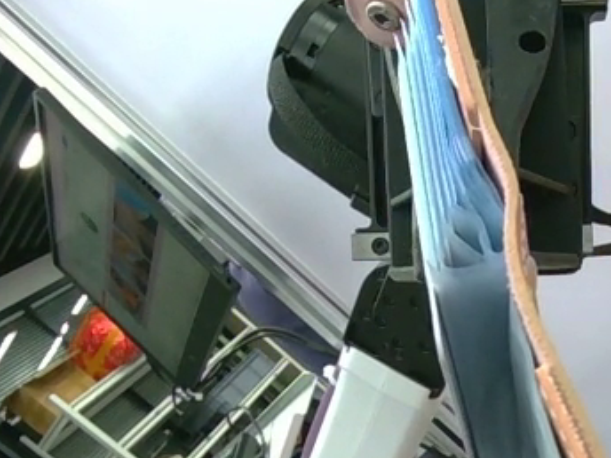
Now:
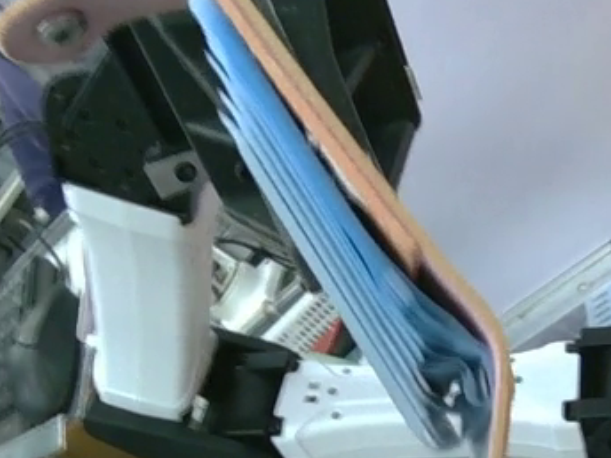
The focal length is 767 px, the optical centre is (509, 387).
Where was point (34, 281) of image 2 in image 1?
[241, 453]
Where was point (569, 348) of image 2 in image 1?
out of view
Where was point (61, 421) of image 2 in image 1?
out of view
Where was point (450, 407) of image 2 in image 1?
moved
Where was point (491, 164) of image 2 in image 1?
out of view
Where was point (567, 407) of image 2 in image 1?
out of view
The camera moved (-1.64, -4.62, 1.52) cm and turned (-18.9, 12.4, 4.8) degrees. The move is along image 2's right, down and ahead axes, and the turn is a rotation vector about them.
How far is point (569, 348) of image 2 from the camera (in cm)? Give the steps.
In image 1: out of view, so can't triangulate
Depth by eye ≈ 45.9 cm
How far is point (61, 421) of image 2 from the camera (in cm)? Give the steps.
In image 1: out of view, so can't triangulate
Depth by eye ≈ 50.0 cm
